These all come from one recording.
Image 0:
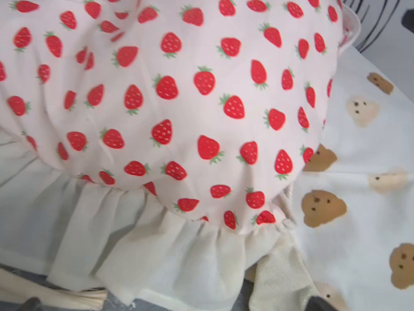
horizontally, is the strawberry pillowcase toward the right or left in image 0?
Left.
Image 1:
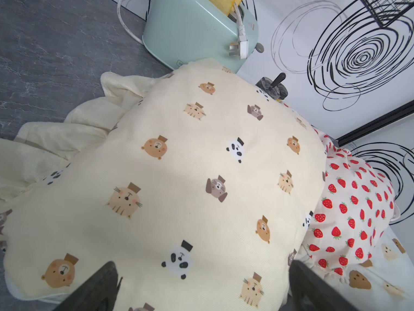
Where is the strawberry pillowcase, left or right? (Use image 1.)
Right.
